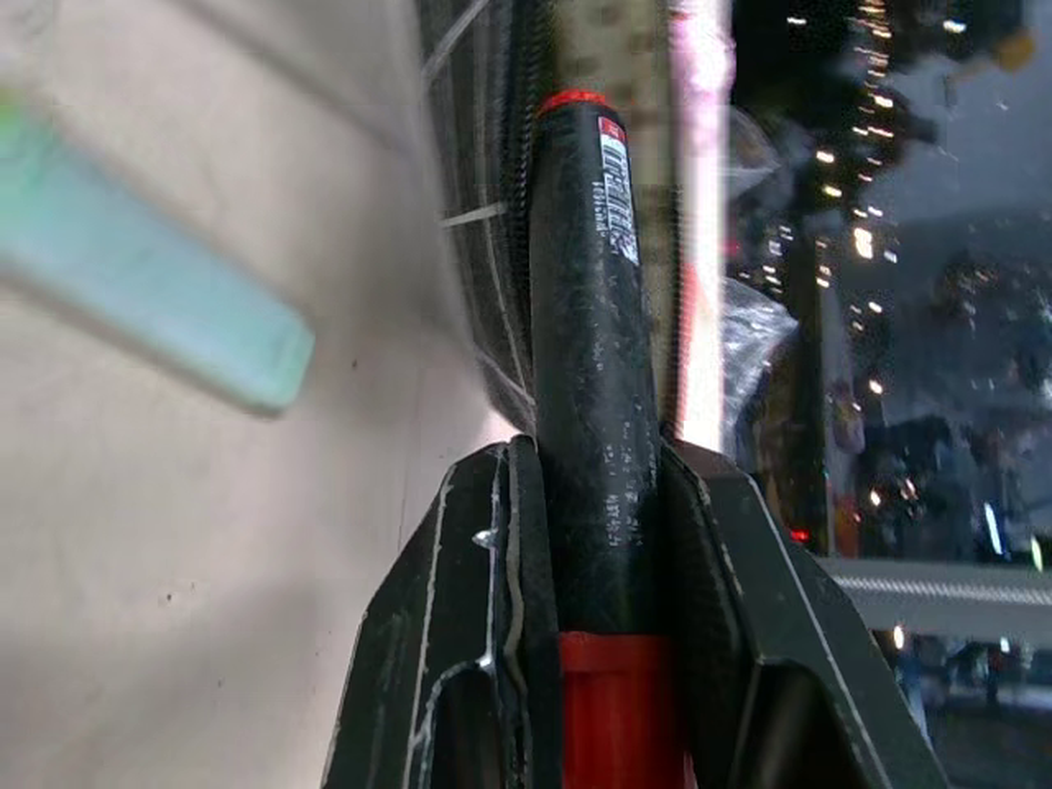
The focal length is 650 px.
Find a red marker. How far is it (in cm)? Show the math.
Position in the image: (595, 411)
Edge pixels: (539, 446), (660, 437)
Size in the image = √((660 − 539)² + (446 − 437)²) = 121 px
Actual size ≈ 1.6 cm
Depth = focal length × actual size ÷ size in the image = 650 × 1.6 ÷ 121 = 8.6 cm
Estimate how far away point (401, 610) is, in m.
0.062
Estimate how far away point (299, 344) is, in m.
0.172
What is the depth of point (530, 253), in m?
0.117
